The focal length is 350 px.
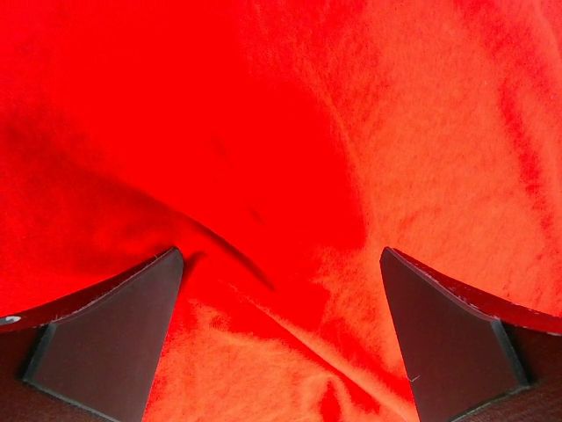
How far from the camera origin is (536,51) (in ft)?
0.614

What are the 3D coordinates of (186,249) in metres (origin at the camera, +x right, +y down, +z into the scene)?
(-0.043, 0.015, 0.153)

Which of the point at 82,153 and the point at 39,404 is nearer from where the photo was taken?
the point at 39,404

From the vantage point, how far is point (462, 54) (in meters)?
0.171

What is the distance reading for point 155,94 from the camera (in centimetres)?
13.0

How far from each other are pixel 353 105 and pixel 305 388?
0.162 meters

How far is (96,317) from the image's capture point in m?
0.084

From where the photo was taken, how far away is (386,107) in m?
0.166

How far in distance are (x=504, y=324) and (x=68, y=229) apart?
146 millimetres

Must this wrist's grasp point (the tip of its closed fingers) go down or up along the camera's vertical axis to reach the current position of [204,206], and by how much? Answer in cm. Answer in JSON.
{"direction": "up", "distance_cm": 2.2}

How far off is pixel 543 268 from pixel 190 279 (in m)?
0.254

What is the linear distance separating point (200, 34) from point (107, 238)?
8.8cm

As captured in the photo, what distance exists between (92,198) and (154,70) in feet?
0.178

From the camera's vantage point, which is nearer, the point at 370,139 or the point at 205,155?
the point at 205,155

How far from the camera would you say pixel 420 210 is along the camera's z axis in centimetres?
19.4

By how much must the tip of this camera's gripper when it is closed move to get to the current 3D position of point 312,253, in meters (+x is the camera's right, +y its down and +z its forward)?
(0.016, 0.002, 0.027)

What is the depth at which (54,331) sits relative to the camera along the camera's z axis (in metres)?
0.069

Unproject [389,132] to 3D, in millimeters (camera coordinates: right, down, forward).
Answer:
(53, -42, 171)

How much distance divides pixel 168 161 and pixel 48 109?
44mm

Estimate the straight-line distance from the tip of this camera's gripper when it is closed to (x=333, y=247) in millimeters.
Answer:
41

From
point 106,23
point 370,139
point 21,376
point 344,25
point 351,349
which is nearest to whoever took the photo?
point 21,376

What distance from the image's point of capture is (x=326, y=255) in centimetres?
18.0

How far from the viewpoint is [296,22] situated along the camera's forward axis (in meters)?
0.140

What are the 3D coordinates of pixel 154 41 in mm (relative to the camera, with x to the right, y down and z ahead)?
(-47, -64, 125)

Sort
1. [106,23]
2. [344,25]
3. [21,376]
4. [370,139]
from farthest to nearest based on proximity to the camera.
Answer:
[370,139] > [344,25] > [106,23] > [21,376]

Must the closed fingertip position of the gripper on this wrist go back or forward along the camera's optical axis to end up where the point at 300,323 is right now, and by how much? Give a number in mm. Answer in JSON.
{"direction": "forward", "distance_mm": 38}

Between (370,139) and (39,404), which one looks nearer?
(39,404)
